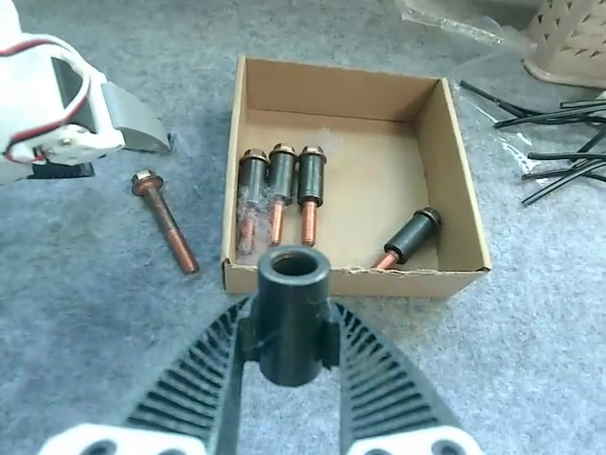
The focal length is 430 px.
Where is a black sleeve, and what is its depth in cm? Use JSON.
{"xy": [292, 307], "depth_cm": 10.8}
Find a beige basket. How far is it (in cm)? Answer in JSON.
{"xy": [570, 39], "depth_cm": 37.5}
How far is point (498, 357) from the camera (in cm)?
27.5
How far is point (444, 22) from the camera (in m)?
0.360
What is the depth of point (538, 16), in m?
0.413
